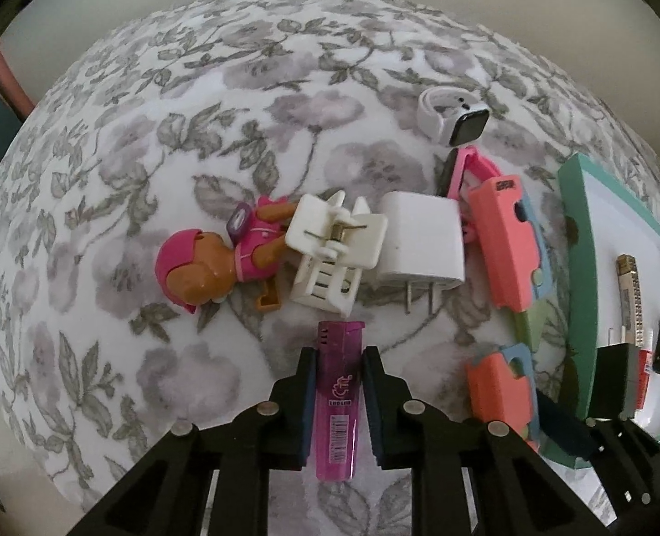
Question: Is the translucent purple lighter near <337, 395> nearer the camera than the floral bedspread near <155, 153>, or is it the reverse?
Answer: translucent purple lighter

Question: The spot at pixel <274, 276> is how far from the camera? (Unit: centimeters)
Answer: 13.3

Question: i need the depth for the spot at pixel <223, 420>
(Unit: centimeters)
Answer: 11.9

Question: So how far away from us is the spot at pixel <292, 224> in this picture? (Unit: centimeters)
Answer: 10.0

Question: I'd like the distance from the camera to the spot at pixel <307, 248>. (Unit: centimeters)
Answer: 10.1

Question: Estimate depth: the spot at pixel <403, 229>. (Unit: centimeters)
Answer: 12.1

